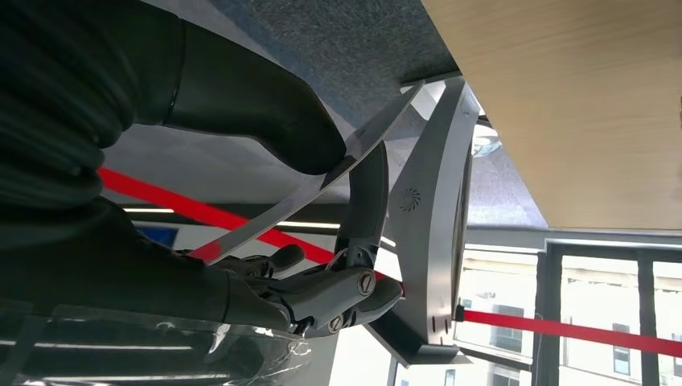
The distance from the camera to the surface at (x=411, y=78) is 56.9 inches.
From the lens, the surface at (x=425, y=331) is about 42.9 inches away.
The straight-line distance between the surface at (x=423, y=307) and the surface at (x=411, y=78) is 36.0 inches.
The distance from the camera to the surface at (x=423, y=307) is 44.2 inches.
